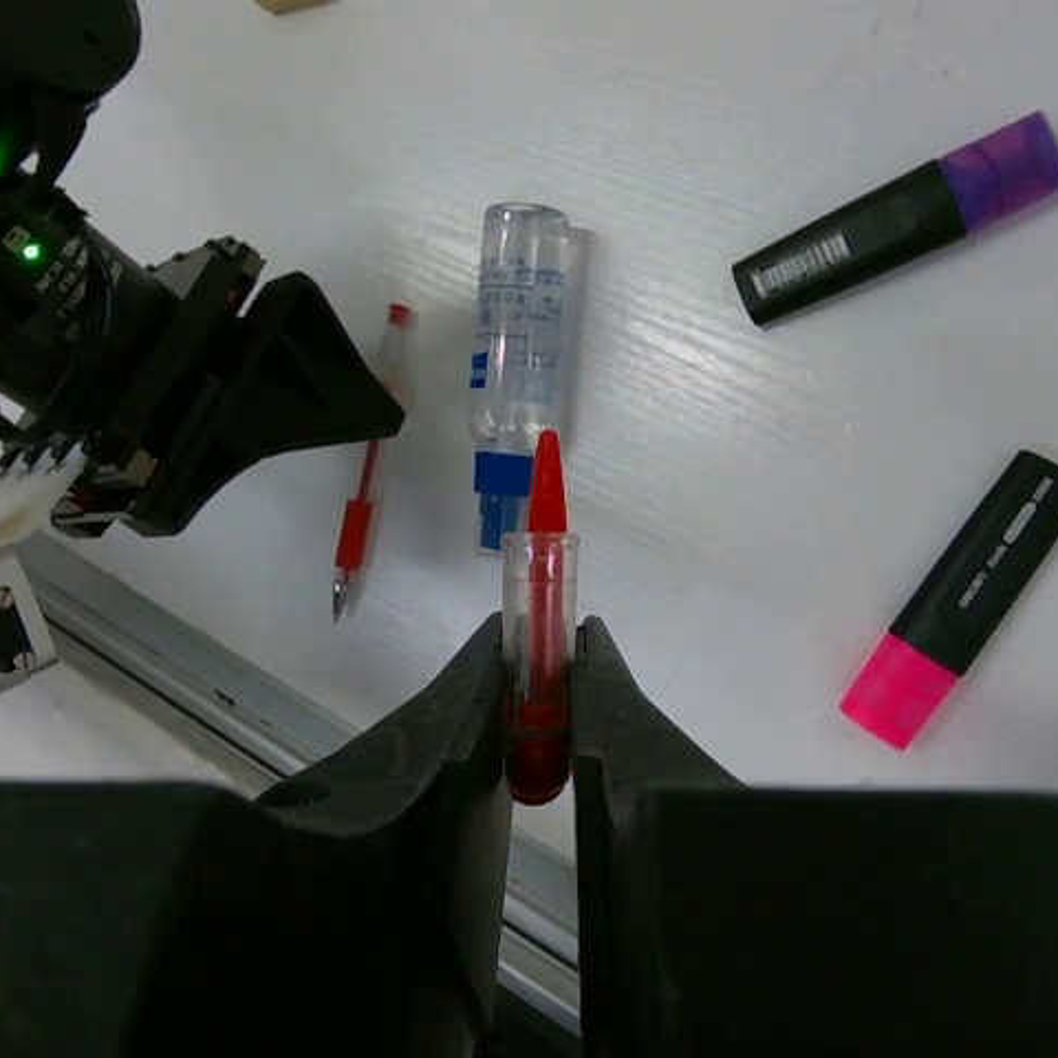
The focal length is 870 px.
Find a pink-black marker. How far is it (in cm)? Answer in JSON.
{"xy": [984, 571], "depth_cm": 27.4}
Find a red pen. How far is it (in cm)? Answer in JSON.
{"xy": [543, 556], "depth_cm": 12.2}
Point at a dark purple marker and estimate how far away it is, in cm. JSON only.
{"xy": [1012, 166], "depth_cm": 26.5}
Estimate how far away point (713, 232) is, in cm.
31.3
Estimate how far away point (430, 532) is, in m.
0.360
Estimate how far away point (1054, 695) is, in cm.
28.0
